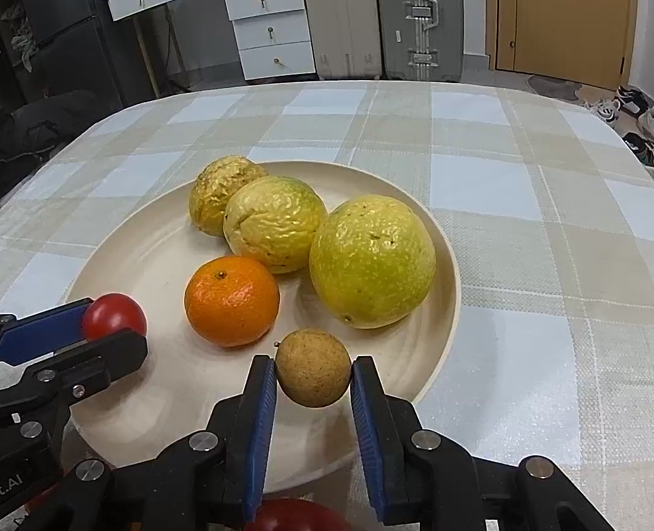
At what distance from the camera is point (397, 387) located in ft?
0.529

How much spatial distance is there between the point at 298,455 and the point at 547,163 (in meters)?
0.319

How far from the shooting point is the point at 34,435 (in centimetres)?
6.9

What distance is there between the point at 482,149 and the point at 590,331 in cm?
20.2

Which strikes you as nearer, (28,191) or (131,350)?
(131,350)

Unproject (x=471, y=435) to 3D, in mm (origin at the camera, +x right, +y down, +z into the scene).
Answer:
(66, 76, 150)

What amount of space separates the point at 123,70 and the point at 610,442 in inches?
120.45

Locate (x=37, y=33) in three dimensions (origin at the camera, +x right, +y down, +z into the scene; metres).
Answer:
(-2.239, -1.867, 1.884)

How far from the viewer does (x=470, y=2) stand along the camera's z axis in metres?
2.167

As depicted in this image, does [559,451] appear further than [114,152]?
No

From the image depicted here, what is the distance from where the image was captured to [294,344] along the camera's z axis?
13.2 cm

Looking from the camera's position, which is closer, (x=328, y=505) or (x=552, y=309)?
(x=328, y=505)

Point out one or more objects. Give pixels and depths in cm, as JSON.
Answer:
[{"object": "orange", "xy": [232, 300], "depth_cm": 17.2}, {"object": "small brown round fruit", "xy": [313, 369], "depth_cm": 12.7}, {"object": "red tomato", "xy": [116, 313], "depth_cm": 15.3}, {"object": "cream plate", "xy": [126, 278], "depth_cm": 23.0}]

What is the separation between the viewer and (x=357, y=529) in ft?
0.416

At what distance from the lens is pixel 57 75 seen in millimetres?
2183

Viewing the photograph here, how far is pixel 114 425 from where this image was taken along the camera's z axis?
0.151m

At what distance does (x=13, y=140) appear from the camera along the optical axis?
2.149 feet

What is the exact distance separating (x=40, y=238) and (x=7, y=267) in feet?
0.162
